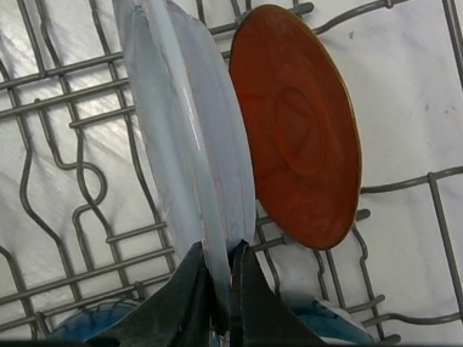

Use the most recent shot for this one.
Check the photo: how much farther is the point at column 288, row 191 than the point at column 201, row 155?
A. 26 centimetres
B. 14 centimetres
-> B
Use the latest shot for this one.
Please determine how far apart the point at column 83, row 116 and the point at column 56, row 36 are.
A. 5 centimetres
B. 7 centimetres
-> A
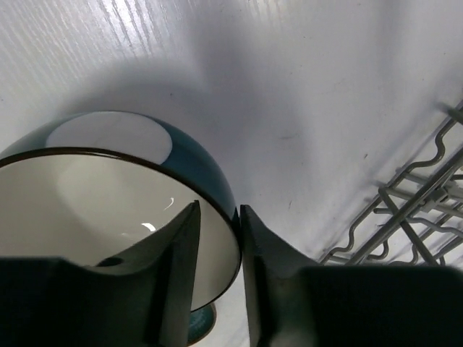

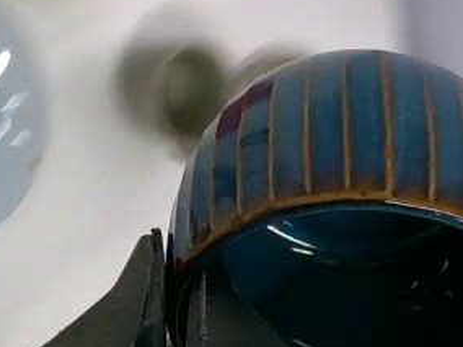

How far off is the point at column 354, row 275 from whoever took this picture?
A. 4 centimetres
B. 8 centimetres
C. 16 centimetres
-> C
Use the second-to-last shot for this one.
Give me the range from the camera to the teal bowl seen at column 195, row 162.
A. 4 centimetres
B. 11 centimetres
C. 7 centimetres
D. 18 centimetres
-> B
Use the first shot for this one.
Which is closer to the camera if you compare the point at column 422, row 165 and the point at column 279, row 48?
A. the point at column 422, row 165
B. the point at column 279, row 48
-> B
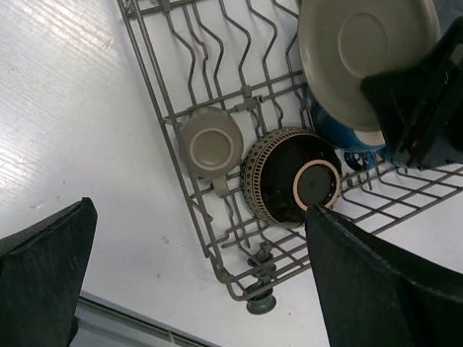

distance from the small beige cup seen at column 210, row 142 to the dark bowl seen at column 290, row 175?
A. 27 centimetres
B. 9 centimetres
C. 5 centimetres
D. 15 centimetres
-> B
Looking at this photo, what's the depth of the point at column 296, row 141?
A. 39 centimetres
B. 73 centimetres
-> A
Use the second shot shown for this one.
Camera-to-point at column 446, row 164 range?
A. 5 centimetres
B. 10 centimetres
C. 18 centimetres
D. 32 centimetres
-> C
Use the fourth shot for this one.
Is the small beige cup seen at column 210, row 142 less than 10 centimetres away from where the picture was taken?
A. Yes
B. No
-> B
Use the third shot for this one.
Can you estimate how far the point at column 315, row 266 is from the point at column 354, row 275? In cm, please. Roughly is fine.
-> 1 centimetre
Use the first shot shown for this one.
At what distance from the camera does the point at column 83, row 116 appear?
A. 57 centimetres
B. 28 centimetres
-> B
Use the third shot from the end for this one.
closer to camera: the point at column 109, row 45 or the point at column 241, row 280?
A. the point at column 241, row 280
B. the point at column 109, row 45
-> B
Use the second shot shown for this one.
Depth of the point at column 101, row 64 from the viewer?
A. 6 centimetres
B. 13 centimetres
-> B
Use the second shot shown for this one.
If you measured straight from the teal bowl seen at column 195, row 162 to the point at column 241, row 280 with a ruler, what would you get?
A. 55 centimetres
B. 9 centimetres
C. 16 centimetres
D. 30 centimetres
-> C
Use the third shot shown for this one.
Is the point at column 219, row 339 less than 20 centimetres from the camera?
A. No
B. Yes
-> B
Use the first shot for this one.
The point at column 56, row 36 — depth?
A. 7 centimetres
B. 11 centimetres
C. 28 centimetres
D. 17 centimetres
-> C
